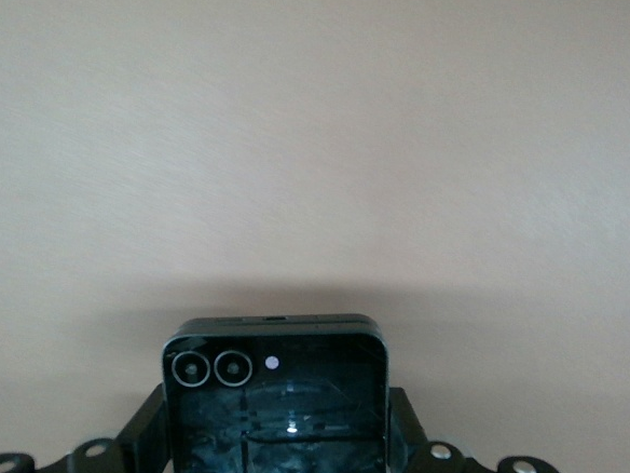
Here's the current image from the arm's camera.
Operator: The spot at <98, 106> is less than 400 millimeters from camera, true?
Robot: Yes.
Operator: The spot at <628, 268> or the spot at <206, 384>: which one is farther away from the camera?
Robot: The spot at <628, 268>.
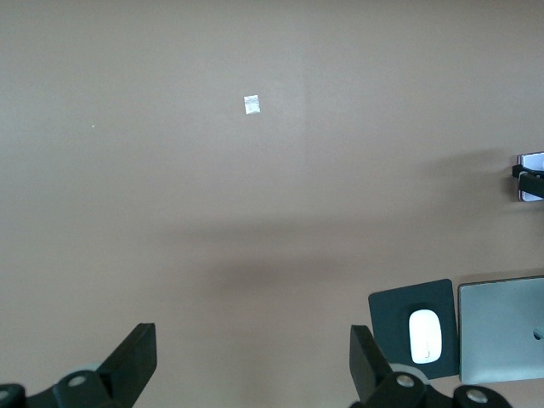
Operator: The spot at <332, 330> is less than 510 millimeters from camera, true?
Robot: No.
